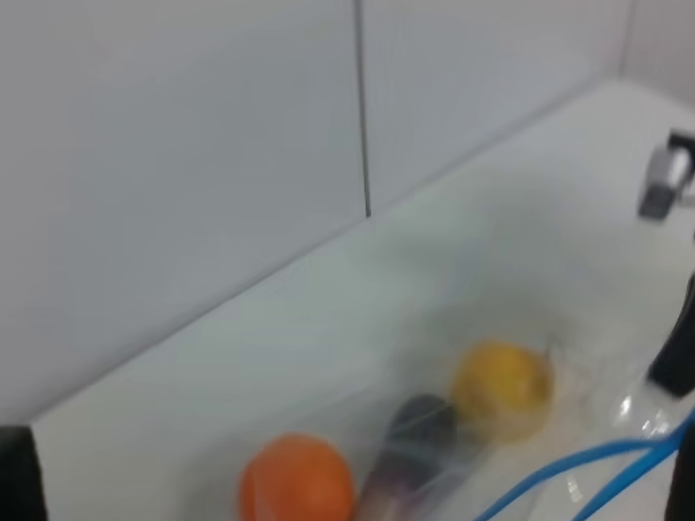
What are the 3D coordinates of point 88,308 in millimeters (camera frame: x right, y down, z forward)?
(-211, 39, 662)

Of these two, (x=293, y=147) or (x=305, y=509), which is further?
(x=293, y=147)

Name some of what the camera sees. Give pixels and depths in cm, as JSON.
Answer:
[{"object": "bag", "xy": [436, 494], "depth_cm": 58.3}]

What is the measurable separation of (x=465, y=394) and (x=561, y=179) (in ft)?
1.043

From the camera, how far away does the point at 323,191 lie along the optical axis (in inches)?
30.05

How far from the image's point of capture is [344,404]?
666 millimetres

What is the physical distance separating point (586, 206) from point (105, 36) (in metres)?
0.491

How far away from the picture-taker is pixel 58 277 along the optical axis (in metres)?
0.629

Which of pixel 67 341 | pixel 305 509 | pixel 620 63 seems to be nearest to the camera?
pixel 305 509

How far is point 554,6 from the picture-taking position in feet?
2.786

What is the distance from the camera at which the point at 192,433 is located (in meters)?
0.665

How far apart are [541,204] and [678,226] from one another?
12.7cm

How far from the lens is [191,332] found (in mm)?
749

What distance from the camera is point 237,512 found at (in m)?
0.602

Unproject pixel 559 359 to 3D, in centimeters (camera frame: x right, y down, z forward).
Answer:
(17.3, 8.1, 67.2)

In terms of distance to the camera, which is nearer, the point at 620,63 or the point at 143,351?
the point at 143,351

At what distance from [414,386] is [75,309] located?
0.923ft

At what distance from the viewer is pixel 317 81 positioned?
0.691 m
